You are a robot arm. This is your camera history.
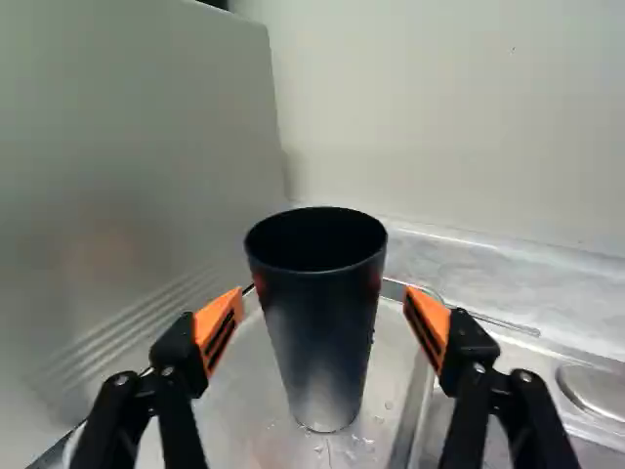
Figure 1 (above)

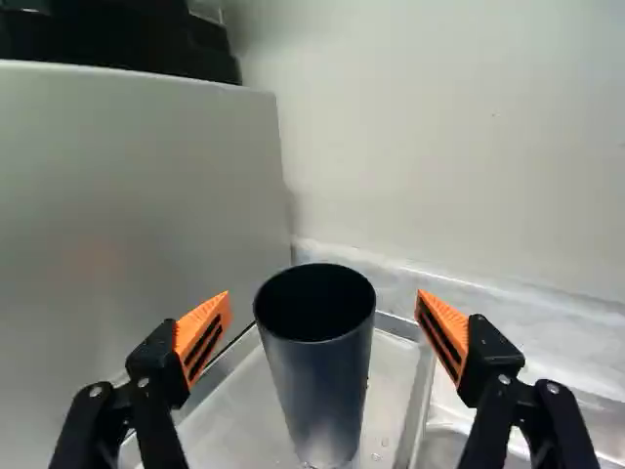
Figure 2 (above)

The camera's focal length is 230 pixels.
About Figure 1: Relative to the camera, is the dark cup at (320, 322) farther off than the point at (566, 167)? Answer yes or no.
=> No
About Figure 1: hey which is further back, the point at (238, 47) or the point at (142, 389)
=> point at (238, 47)
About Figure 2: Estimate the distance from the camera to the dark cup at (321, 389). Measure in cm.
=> 15
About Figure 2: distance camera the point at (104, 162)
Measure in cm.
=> 16
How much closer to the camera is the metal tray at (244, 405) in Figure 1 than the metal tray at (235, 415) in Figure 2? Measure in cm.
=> 4
